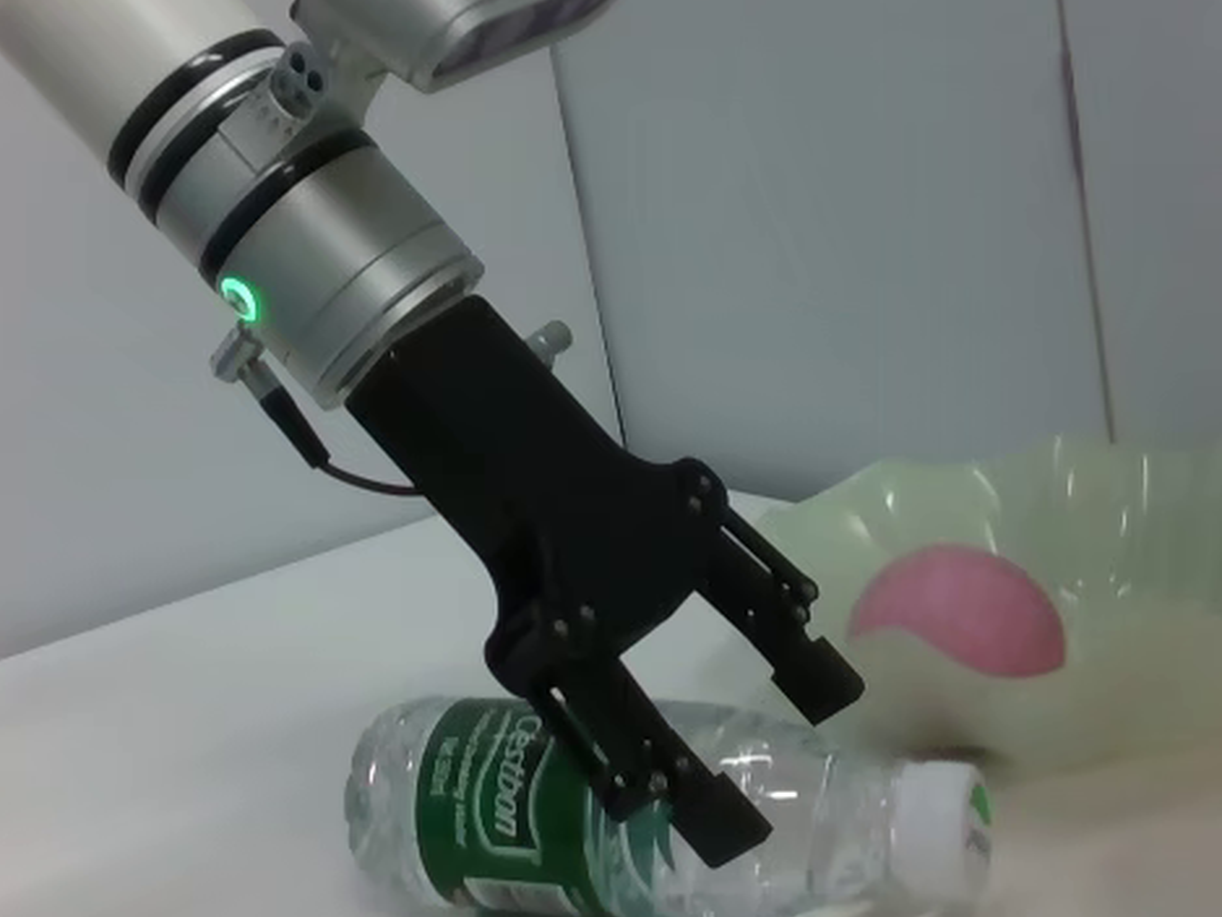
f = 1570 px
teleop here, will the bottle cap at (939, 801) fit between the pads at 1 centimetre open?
No

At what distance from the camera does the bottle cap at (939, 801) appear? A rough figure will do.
Maybe 15 inches.

